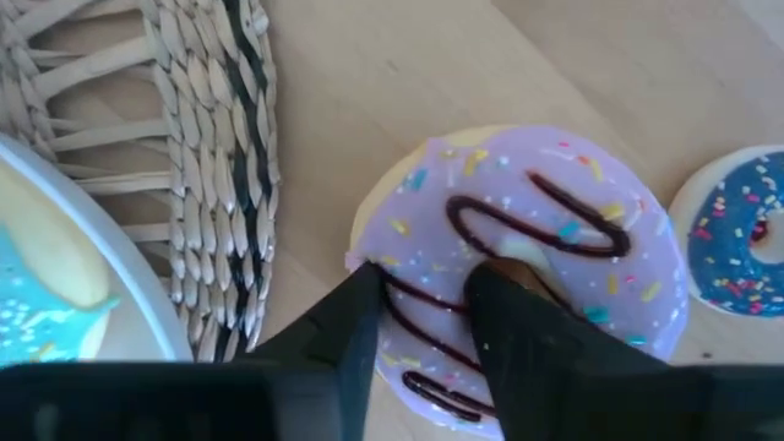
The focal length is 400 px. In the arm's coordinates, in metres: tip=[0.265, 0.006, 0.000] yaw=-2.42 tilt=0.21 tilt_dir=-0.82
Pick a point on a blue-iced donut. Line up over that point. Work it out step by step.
Blue-iced donut: at (747, 233)
Spot straight below the gripper: (429, 286)
Gap right in the image: about 0.087 m
Gap up in the image: about 0.014 m
Image right, in the arm's axes = (cos(yaw), sin(yaw)) = (cos(-2.42), sin(-2.42)) = (-0.751, -0.661)
Image up, in the arm's axes = (-sin(yaw), cos(yaw)) = (0.661, -0.751)
Move = gap right * image right + gap up * image up = 0.087 * (-0.751, -0.661) + 0.014 * (0.661, -0.751) = (-0.056, -0.068) m
Target = tip + move = (0.265, 0.006) + (-0.056, -0.068) = (0.209, -0.062) m
Distance to move = sqrt((-0.056)^2 + (-0.068)^2) = 0.088 m
Lined up before the move (within 0.02 m)? 0.088 >= 0.02, so no
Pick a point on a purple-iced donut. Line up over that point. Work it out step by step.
Purple-iced donut: at (527, 245)
Spot straight below the gripper: (429, 286)
Gap right in the image: about 0.021 m
Gap up in the image: about 0.015 m
Image right, in the arm's axes = (cos(yaw), sin(yaw)) = (cos(-2.42), sin(-2.42)) = (-0.751, -0.661)
Image up, in the arm's axes = (-sin(yaw), cos(yaw)) = (0.661, -0.751)
Move = gap right * image right + gap up * image up = 0.021 * (-0.751, -0.661) + 0.015 * (0.661, -0.751) = (-0.006, -0.025) m
Target = tip + move = (0.265, 0.006) + (-0.006, -0.025) = (0.259, -0.019) m
Distance to move = sqrt((-0.006)^2 + (-0.025)^2) = 0.026 m
Lined up before the move (within 0.02 m)? 0.026 >= 0.02, so no
